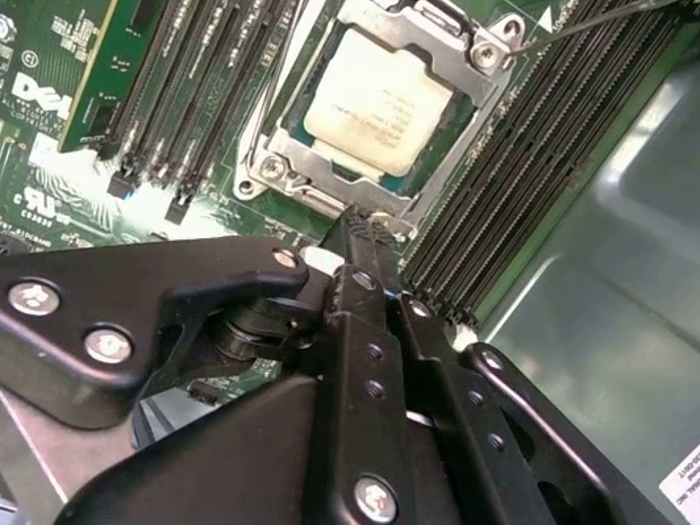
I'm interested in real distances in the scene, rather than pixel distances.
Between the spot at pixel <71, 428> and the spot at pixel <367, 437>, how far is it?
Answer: 3.9 cm
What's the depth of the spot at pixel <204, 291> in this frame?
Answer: 8.9 cm
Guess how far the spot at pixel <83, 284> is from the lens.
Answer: 7.3 cm
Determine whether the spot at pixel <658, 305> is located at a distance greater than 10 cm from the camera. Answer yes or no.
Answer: Yes
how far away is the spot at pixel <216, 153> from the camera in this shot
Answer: 18.7 cm
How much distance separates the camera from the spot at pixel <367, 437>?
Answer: 7.1 cm
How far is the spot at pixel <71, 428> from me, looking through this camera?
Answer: 6.4 cm
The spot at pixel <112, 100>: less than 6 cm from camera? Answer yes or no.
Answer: No
